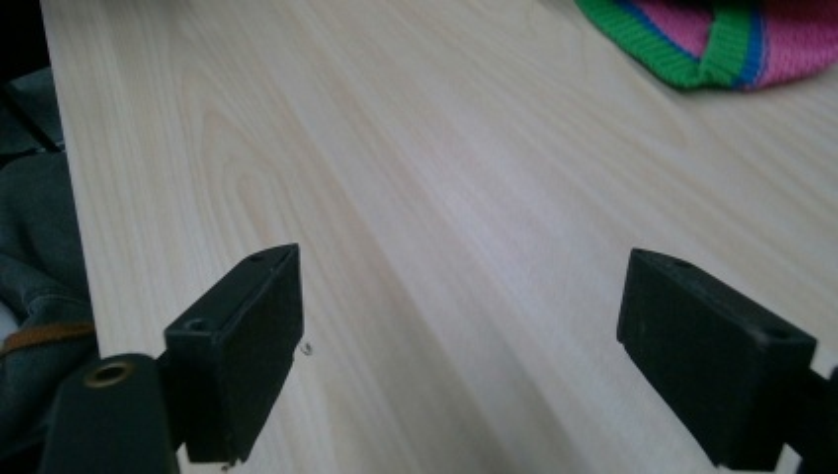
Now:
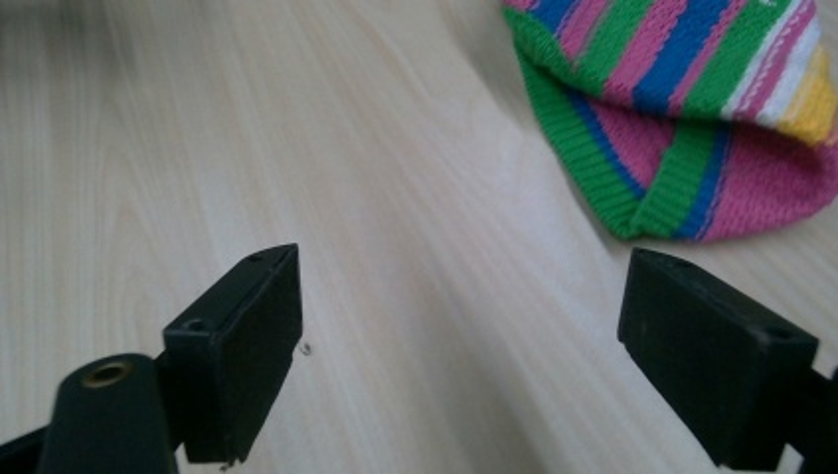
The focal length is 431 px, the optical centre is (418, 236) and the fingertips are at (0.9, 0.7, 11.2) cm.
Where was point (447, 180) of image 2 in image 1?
[520, 68]
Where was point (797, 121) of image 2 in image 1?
out of view
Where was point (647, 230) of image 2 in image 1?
[712, 77]
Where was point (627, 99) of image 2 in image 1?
out of view
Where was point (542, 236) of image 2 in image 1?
[616, 99]
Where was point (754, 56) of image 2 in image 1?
out of view
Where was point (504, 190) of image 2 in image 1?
[573, 70]
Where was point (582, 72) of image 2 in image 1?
out of view
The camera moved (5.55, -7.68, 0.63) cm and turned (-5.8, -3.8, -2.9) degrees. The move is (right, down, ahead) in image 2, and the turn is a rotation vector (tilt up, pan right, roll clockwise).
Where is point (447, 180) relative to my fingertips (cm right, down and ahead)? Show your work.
Match in image 1: (520, 68)
Lens distortion: small
Corrected for the turn = (520, 68) rotated by (5.8, 3.8, 2.9) degrees = (566, 18)
Shift in y = 18 − 180 = -162 px
Pixels from centre = 18 − 236 = -218 px
Depth = (focal length × move down − pixels from centre × move ahead) / shift = (431 × (-7.68) − (-218) × 0.63) / (-162) = (-3310.08 − (-137.34)) / (-162) = -3172.74 / (-162) = 19.6 cm
Right of the camera = (x − centre x) × depth / focal length = (447 − 418) × 19.6 / 431 = 1.3 cm
Down from the camera = (y − centre y) × depth / focal length = (180 − 236) × 19.6 / 431 = -2.5 cm
Offset = (right, down, depth) − fingertips = (1.3, -2.5, 19.6) − (0.9, 0.7, 11.2) = (0.4, -3.2, 8.4) cm
If I closed now, would that point be between the fingertips? no
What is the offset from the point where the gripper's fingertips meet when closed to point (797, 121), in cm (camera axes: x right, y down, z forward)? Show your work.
Match in image 1: out of view, so can't triangulate
Depth by eye ≈ 14.9 cm
Right of the camera = (x − centre x) × depth / focal length = (797 − 418) × 14.9 / 431 = 13.1 cm
Down from the camera = (y − centre y) × depth / focal length = (121 − 236) × 14.9 / 431 = -4.0 cm
Offset = (right, down, depth) − fingertips = (13.1, -4.0, 14.9) − (0.9, 0.7, 11.2) = (12.2, -4.7, 3.7) cm
If I closed now, would that point be between the fingertips? no
